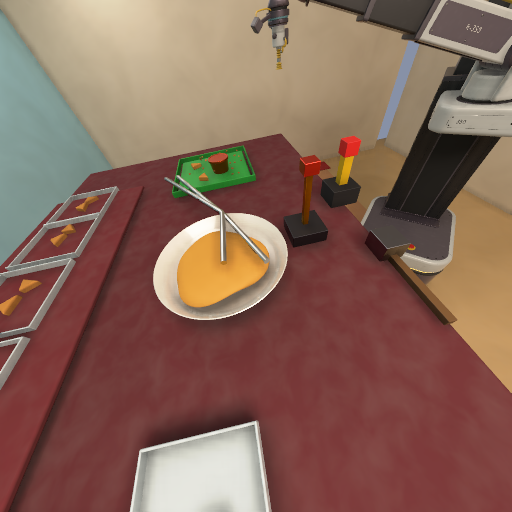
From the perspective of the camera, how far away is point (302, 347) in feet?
1.223

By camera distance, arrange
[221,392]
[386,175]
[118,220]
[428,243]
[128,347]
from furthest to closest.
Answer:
1. [386,175]
2. [428,243]
3. [118,220]
4. [128,347]
5. [221,392]

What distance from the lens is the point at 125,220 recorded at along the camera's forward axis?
0.718 m

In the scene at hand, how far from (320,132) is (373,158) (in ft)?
2.357

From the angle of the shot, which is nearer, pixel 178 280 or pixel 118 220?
pixel 178 280

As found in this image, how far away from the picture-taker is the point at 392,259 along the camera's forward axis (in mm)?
459

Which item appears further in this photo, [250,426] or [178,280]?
[178,280]

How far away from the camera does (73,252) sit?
599 millimetres

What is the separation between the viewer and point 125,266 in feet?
1.919

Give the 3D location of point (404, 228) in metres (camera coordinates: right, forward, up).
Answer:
(0.910, 1.154, 0.169)

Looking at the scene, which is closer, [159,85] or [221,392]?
[221,392]

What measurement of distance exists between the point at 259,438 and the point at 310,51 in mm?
2538

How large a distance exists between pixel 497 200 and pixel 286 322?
7.264 feet

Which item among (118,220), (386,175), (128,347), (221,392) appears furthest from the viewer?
(386,175)

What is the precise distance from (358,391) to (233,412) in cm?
21.5

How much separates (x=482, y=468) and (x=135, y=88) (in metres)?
2.594

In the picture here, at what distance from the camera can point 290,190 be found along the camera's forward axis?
740 mm

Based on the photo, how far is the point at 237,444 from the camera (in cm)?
28.5

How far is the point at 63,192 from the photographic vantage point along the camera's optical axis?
1.399 m

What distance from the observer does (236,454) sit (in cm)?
27.8

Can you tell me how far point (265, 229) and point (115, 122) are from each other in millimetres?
2172

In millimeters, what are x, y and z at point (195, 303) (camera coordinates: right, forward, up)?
(-134, 417, -105)

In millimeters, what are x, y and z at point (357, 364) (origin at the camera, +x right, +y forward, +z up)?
(185, 343, -198)
